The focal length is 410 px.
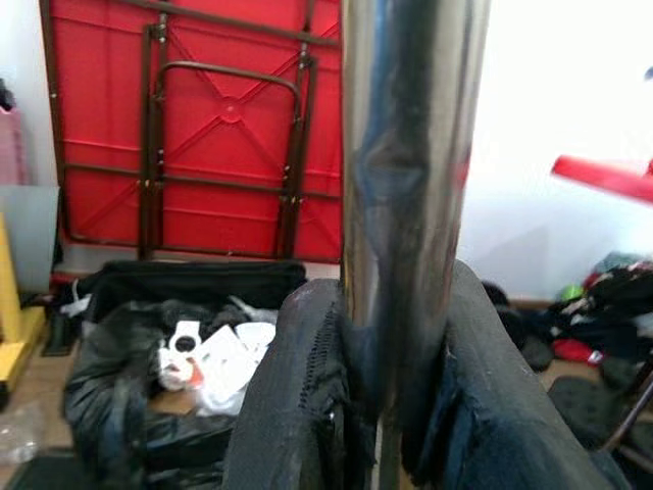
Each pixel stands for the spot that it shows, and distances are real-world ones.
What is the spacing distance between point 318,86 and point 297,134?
5.62 inches

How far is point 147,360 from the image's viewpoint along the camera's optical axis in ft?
2.583

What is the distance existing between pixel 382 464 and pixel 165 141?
3.824ft

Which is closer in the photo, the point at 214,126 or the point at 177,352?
the point at 177,352

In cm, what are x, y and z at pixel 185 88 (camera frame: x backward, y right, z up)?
(-106.3, -36.4, 39.2)

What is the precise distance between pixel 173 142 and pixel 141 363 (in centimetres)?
60.7

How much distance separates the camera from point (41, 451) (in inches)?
32.82

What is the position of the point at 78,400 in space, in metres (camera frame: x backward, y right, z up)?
(-0.678, -0.408, -0.262)

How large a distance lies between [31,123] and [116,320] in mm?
633

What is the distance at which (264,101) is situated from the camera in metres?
1.115

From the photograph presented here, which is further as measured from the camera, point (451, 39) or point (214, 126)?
point (214, 126)

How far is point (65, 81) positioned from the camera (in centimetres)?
101.1

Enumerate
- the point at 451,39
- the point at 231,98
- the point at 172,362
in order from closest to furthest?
1. the point at 451,39
2. the point at 172,362
3. the point at 231,98

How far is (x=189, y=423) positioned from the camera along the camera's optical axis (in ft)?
2.336

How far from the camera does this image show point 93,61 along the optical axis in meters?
1.005

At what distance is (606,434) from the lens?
1033mm

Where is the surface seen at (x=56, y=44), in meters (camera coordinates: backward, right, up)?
(-0.976, -0.638, 0.464)

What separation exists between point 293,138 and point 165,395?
709mm

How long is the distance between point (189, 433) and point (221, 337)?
235mm

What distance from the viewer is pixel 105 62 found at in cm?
101.1

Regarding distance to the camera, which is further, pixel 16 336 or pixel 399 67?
pixel 16 336

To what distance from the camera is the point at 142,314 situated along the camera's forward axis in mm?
909

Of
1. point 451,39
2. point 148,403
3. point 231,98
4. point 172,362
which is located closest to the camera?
point 451,39
